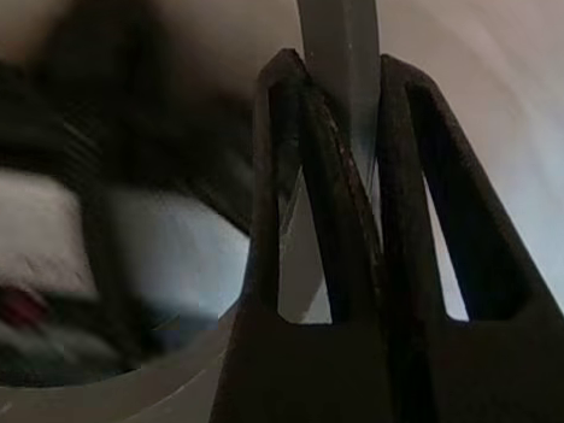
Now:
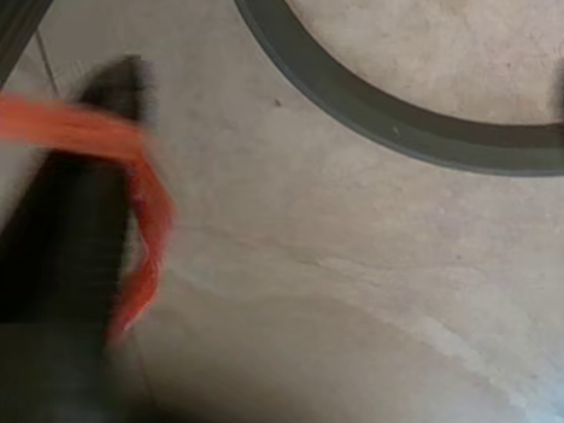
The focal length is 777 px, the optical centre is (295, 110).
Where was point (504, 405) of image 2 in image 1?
[519, 111]
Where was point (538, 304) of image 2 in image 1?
[559, 10]
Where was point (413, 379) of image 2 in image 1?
[457, 82]
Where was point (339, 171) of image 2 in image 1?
out of view
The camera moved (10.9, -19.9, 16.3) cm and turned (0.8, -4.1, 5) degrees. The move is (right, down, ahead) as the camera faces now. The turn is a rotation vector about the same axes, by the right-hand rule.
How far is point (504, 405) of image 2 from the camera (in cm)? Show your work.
Same point in image 1: (519, 111)
Lens distortion: small
With the camera's turn undone = (519, 111) rotated by (-0.8, 4.1, -5) degrees = (580, 100)
Shift in y = 100 - 405 = -305 px
Pixels from centre = 100 - 110 = -10 px
Depth = (focal length × move down - pixels from centre × move ahead) / shift = (777 × (-19.9) - (-10) × 16.3) / (-305) = (-15462.3 - (-163)) / (-305) = -15299.3 / (-305) = 50.2 cm
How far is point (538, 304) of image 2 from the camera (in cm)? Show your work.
Same point in image 1: (559, 10)
Lens distortion: small
With the camera's turn undone = (559, 10) rotated by (-0.8, 4.1, -5) degrees = (612, -7)
Shift in y = -7 - 304 = -311 px
Pixels from centre = -7 - 110 = -117 px
Depth = (focal length × move down - pixels from centre × move ahead) / shift = (777 × (-19.9) - (-117) × 16.3) / (-311) = (-15462.3 - (-1907.1)) / (-311) = -13555.2 / (-311) = 43.6 cm
